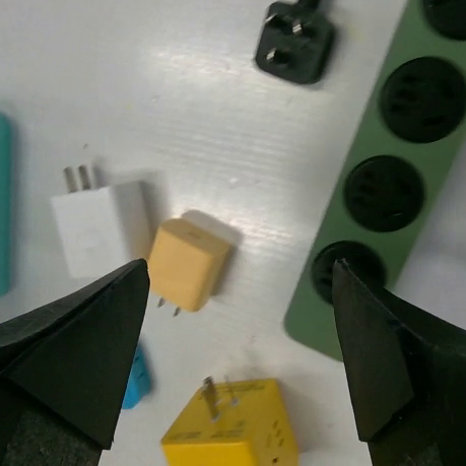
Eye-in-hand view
Along where the gripper points, the separation between its tips and the green power strip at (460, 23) is 85mm.
With respect to the gripper tips, the lateral displacement of the plug at (104, 227) is 86mm to the left.
The approach-axis offset between the TCP and the plug at (104, 227) is 70mm.
In the photo, the green power strip is found to the right of the gripper.
